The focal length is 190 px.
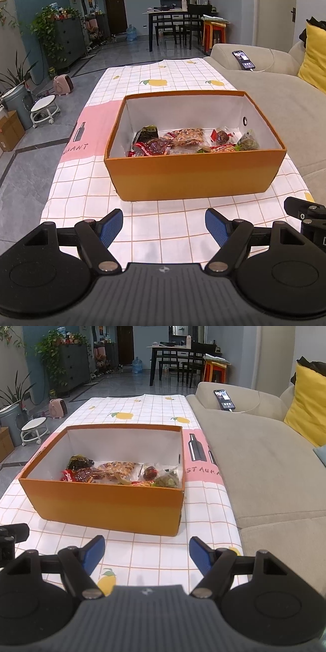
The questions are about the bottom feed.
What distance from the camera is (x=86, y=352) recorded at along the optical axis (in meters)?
2.839

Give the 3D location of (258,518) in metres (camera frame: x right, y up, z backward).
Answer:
(0.220, -0.065, -0.390)

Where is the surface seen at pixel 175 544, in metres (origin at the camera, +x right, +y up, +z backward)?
(0.022, -0.096, -0.322)

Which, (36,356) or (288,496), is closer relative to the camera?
(288,496)

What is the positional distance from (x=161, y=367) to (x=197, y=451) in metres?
3.501

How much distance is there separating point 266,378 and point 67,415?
2.622 metres

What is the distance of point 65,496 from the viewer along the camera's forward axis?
0.918 ft

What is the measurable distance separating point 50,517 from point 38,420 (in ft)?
5.044

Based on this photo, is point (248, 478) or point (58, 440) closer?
point (58, 440)

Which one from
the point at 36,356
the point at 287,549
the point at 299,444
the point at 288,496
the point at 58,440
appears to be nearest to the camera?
the point at 287,549

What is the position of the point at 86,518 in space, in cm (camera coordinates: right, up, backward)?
(-13.7, -5.2, -31.7)

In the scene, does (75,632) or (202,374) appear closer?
(75,632)

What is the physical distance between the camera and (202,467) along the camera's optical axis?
0.483 meters

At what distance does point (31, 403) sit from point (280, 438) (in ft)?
9.525

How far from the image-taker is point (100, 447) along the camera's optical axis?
0.457 m

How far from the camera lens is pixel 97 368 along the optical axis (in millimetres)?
3995

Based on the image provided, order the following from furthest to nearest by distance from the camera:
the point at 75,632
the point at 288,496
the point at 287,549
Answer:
the point at 288,496, the point at 287,549, the point at 75,632

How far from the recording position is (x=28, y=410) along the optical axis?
1962 millimetres

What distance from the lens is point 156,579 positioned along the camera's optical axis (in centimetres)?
27.1

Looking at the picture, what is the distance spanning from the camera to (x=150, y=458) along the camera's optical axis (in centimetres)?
47.0

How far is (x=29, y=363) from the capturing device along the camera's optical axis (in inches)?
66.08

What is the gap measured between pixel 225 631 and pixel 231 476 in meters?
0.483

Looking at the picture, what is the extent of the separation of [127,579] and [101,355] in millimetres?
5667
